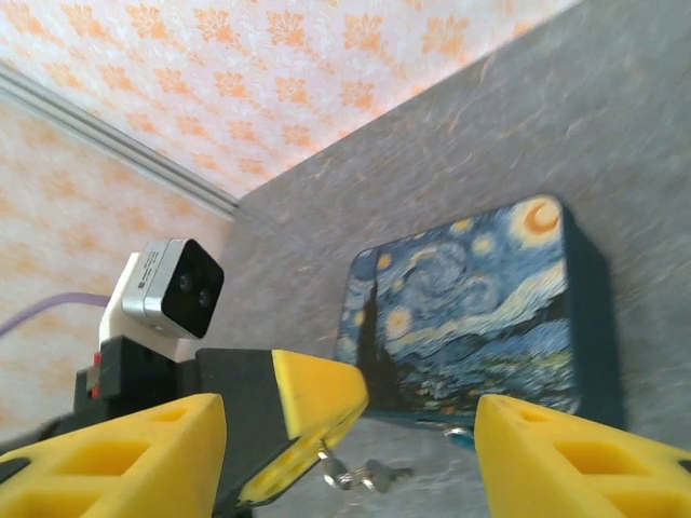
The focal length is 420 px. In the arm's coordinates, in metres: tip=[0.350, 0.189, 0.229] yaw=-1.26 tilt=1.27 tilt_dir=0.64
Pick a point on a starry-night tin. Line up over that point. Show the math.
Starry-night tin: at (490, 302)
Spot straight below the gripper: (657, 512)
Gap right in the picture: about -0.023 m
Gap up in the picture: about 0.099 m
Picture right, in the arm's axes = (cos(yaw), sin(yaw)) = (cos(-1.26), sin(-1.26)) = (0.306, -0.952)
Picture up, in the arm's axes = (-sin(yaw), cos(yaw)) = (0.952, 0.306)
Move = gap right * picture right + gap up * picture up = -0.023 * (0.306, -0.952) + 0.099 * (0.952, 0.306) = (0.087, 0.052) m
Target = tip + move = (0.350, 0.189) + (0.087, 0.052) = (0.437, 0.241) m
Length of the move = sqrt(0.087^2 + 0.052^2) = 0.101 m
Lined up to begin with (within 0.02 m)? 0.101 >= 0.02, so no
